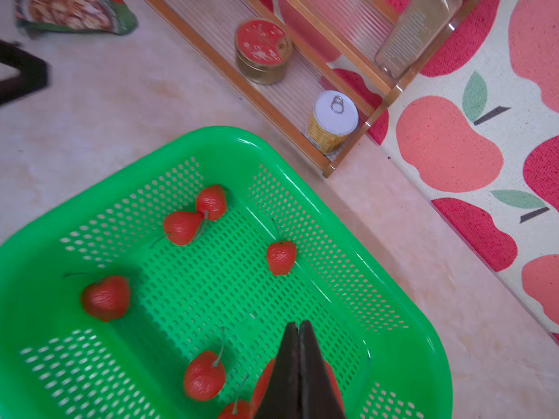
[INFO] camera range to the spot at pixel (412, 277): 0.388m.
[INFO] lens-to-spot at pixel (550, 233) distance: 0.353m.
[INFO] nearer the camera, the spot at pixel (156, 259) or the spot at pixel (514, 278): The spot at pixel (156, 259).
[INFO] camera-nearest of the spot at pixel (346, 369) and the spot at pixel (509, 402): The spot at pixel (346, 369).
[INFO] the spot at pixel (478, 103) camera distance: 0.336m.
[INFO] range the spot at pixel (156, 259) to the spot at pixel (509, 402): 0.571m.
